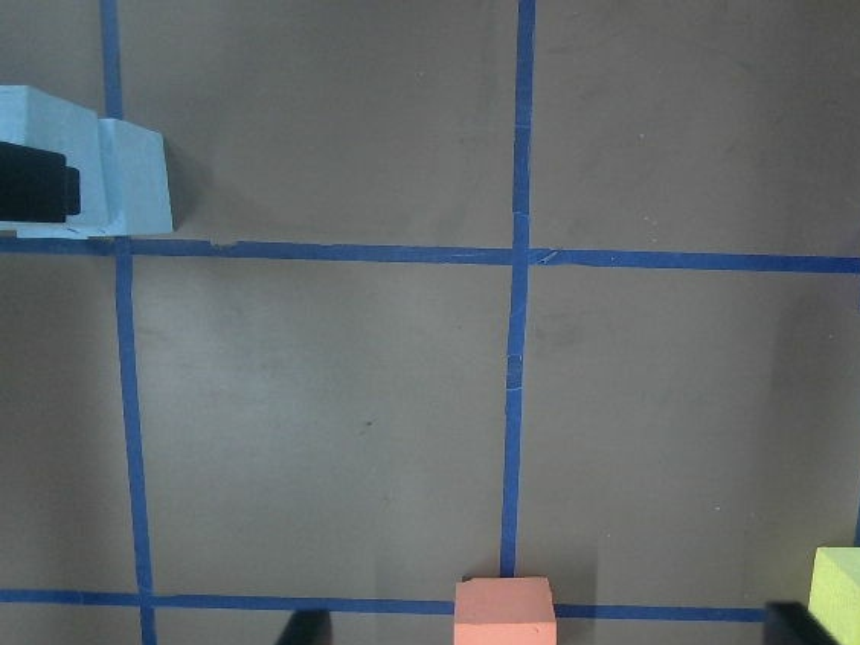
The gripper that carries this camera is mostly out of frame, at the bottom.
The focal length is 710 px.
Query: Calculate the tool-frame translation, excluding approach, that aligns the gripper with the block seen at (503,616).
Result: Left: 0.7 centimetres and down: 11.6 centimetres
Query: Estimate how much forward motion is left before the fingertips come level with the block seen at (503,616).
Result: Roughly 24.9 centimetres
